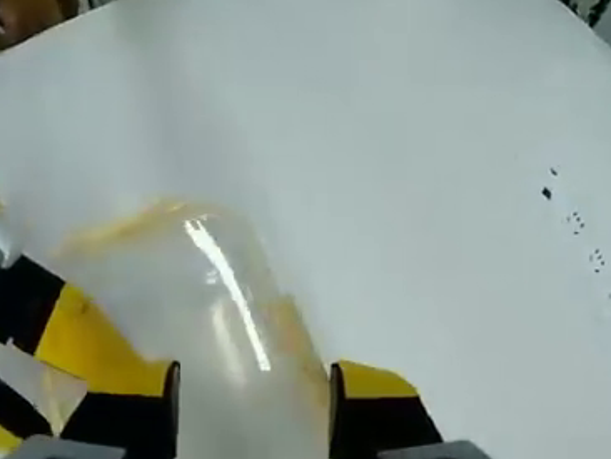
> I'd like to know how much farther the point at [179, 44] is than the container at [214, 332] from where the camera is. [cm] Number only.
11.7
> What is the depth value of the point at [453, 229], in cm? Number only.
24.4
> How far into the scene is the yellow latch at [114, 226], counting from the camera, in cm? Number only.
22.1
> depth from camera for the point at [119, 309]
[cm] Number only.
19.7
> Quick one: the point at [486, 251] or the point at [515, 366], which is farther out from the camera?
point at [486, 251]
